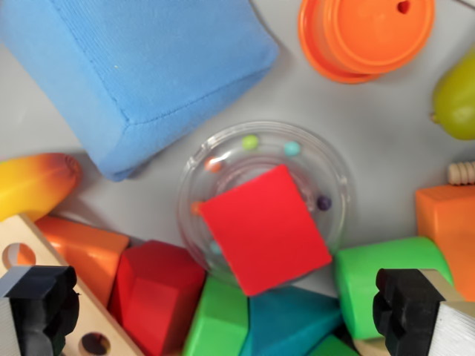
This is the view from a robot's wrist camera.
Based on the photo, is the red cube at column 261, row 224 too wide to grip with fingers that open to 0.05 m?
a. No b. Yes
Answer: a
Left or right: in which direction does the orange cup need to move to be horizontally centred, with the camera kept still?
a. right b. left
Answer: b
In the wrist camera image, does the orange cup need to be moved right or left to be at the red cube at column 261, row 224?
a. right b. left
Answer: b
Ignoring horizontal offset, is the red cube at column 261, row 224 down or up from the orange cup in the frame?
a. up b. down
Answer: b
